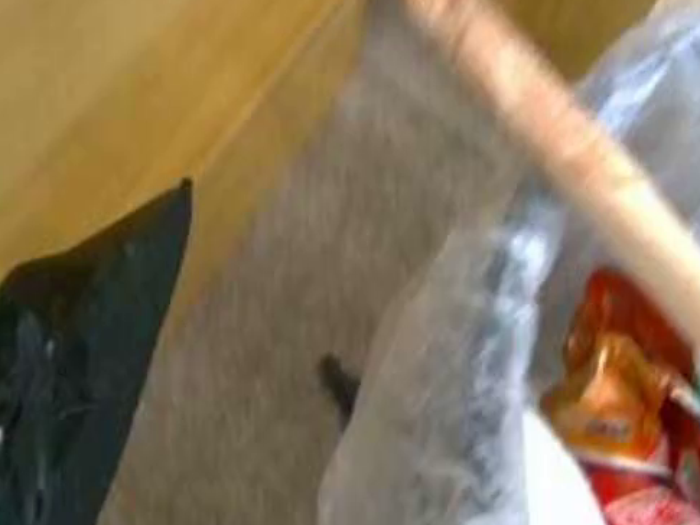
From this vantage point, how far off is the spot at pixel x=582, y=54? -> About 50.3 centimeters.
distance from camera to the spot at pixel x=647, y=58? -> Looks like 24.7 centimeters.
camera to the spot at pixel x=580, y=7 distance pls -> Depth: 48.1 centimeters.
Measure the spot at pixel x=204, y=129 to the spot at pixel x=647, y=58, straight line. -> It comes to 22.6 centimeters.
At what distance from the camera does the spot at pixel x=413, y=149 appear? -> Looks like 49.3 centimeters.
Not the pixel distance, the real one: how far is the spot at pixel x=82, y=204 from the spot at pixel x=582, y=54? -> Approximately 34.9 centimeters.
